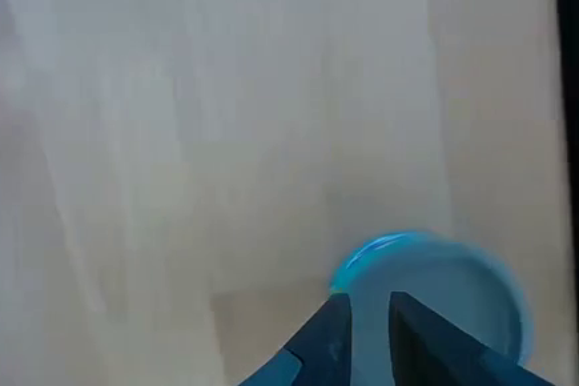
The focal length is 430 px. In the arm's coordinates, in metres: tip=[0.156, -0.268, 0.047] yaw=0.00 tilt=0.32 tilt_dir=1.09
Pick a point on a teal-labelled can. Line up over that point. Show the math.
Teal-labelled can: pixel (410, 262)
Going straight down, the gripper lands at: (329, 277)
Error right in the image ~ 0.027 m
Error up in the image ~ 0.007 m
Image right, in the arm's axes = (cos(yaw), sin(yaw)) = (cos(0.00), sin(0.00)) = (1.000, 0.000)
Image up, in the arm's axes = (-sin(yaw), cos(yaw)) = (0.000, 1.000)
Move = error right * image right + error up * image up = 0.027 * (1.000, 0.000) + 0.007 * (0.000, 1.000) = (0.027, 0.007) m
New position = tip + move = (0.156, -0.268) + (0.027, 0.007) = (0.183, -0.261) m
Length of the move = sqrt(0.027**2 + 0.007**2) = 0.028 m
Lined up to begin with (within 0.02 m)? 0.028 >= 0.02, so no
